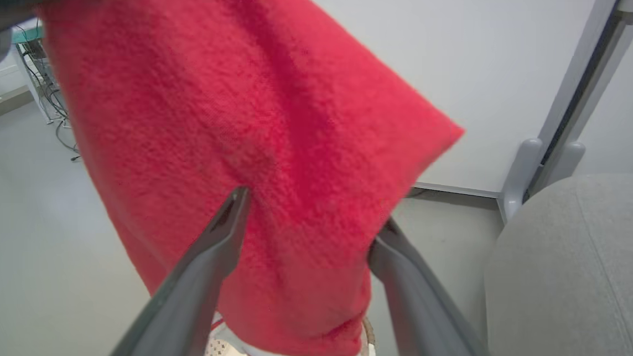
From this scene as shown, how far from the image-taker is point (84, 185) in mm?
1004

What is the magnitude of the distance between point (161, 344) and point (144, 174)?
0.068 metres

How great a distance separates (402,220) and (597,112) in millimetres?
464

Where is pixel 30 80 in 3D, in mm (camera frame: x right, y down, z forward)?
(-1657, -570, 1423)

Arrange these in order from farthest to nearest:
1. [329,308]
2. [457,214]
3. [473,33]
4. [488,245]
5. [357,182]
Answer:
[457,214]
[488,245]
[473,33]
[329,308]
[357,182]

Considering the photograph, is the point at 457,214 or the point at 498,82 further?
the point at 457,214

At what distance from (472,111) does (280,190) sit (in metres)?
0.630

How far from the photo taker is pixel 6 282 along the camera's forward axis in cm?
67.5

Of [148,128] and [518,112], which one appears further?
[518,112]

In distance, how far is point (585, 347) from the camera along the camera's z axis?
0.222 metres

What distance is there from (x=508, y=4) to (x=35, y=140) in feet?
6.900

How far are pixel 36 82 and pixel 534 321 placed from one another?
7.759 feet

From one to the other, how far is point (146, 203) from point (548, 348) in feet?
1.210

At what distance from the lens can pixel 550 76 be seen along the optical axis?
51.1cm

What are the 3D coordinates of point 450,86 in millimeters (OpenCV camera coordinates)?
(282, -193, 578)

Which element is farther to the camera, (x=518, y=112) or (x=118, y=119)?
(x=518, y=112)

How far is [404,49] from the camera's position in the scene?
560 millimetres

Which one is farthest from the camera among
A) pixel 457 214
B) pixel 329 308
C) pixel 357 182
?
pixel 457 214

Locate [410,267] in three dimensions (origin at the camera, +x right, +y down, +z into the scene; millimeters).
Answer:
(25, 24, 73)

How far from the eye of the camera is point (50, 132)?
142.5cm

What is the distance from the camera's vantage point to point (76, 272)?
69.4 centimetres

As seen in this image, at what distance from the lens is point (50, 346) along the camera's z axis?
537 mm

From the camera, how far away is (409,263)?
0.074m
